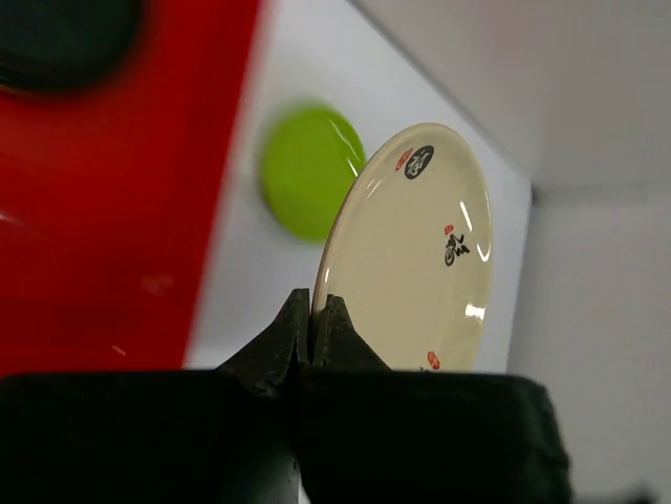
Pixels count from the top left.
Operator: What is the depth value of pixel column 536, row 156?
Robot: 0.826 metres.
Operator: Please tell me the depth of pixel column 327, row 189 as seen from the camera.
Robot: 0.463 metres.
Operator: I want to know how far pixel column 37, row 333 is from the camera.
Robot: 0.282 metres.
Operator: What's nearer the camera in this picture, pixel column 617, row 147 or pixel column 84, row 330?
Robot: Pixel column 84, row 330.
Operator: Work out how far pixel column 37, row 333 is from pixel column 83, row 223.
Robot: 0.082 metres.
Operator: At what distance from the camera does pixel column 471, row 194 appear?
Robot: 0.215 metres.
